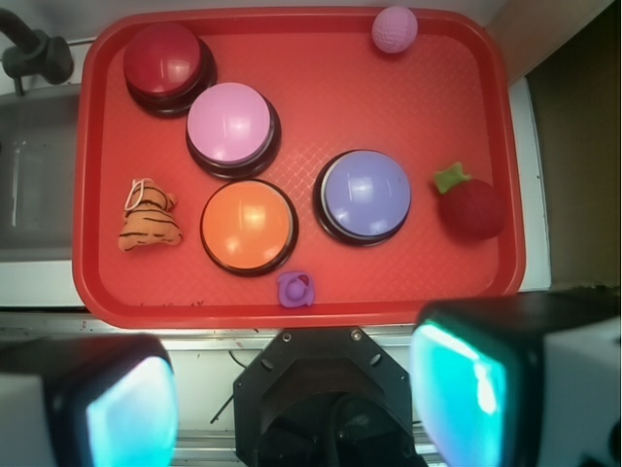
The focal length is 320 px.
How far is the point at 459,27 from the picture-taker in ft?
0.99

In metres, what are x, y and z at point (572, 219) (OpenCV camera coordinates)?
(0.255, -0.017, 0.275)

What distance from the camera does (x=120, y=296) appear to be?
0.28m

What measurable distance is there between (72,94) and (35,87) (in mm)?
45

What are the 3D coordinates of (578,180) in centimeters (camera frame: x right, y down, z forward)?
(25.4, -5.2, 26.6)

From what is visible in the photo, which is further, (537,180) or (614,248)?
(537,180)

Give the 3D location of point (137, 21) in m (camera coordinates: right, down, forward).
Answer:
(-0.153, -0.209, 0.292)

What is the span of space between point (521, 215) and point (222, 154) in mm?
272

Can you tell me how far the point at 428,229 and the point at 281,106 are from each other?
7.03 inches

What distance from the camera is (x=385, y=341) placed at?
0.29 metres

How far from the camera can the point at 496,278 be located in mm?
290

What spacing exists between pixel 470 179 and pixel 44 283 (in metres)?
0.39

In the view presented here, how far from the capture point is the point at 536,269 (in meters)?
0.30

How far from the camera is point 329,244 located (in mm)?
290

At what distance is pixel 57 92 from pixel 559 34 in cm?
46.9

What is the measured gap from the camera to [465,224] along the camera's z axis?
0.26 metres

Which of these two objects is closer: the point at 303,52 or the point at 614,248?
the point at 614,248

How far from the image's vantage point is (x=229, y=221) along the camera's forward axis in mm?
259

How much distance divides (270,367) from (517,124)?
332mm

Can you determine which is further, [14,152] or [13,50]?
[14,152]

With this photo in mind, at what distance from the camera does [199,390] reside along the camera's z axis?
0.924 feet
